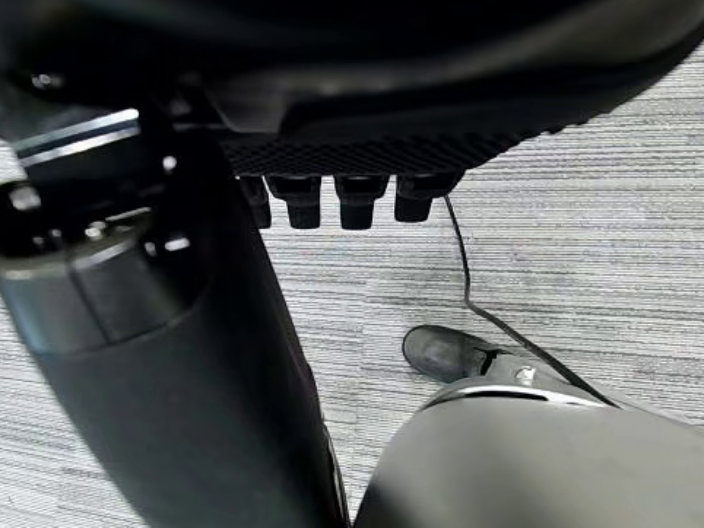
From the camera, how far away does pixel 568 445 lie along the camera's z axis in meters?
0.12

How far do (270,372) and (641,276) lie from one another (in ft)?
2.06

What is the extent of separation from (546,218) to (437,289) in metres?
0.17

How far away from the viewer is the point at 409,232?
0.64 metres

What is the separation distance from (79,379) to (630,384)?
2.116 ft

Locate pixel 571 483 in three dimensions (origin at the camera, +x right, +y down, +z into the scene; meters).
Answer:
(0.054, 0.054, 0.107)

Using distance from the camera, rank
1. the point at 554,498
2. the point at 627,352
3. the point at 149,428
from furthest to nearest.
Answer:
the point at 627,352
the point at 554,498
the point at 149,428

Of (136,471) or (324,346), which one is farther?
(324,346)

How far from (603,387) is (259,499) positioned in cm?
60.1

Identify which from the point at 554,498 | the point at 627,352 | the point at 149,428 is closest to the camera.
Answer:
the point at 149,428

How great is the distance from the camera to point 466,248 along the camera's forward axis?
24.29 inches

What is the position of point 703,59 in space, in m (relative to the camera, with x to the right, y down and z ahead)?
(0.449, -0.260, 0.612)

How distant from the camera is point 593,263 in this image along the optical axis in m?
0.59

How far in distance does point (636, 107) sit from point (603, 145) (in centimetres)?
6.2

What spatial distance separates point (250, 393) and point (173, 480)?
0.02 m

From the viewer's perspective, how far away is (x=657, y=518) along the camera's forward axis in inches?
4.12

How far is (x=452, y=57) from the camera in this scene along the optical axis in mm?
60

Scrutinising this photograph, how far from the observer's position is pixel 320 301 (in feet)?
2.13

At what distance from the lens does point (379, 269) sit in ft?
2.09

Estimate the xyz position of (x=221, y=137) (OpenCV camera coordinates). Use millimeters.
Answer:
(-20, -19, 69)

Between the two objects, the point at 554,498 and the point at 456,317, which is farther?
the point at 456,317

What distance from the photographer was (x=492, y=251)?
2.002 ft

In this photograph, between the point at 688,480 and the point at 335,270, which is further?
the point at 335,270
